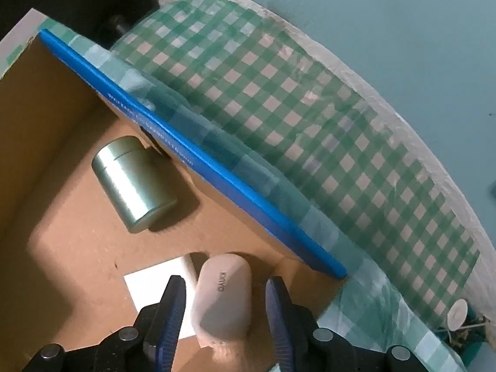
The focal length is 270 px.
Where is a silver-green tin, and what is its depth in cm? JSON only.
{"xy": [134, 184], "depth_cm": 17.1}
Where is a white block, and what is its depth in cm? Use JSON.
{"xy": [154, 283], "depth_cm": 17.8}
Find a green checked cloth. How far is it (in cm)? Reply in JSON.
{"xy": [280, 88], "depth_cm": 56.4}
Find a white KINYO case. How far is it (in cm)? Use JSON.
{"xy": [223, 301], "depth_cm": 16.3}
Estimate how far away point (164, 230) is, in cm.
20.8
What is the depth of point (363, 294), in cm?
20.6
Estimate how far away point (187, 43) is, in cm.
57.0
